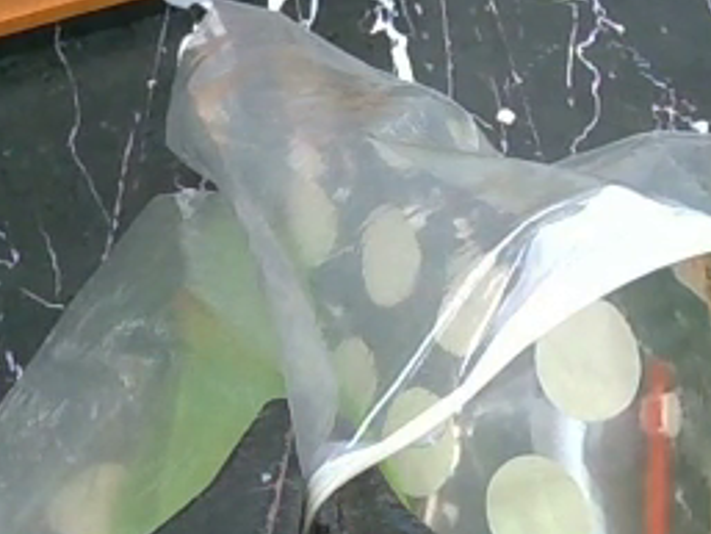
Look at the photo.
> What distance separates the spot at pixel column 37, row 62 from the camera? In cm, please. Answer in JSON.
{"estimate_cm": 42.4}
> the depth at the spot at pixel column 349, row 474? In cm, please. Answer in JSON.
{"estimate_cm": 11.4}
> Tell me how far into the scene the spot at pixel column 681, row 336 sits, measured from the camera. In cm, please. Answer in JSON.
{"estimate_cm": 39.9}
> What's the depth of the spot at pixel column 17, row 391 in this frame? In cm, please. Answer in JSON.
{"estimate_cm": 38.5}
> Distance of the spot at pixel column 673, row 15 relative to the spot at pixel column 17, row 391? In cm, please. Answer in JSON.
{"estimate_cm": 29.3}
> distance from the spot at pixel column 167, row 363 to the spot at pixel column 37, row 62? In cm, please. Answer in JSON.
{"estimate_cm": 13.5}
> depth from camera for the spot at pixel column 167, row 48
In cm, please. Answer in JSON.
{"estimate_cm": 42.8}
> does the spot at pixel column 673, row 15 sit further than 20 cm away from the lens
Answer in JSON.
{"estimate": true}
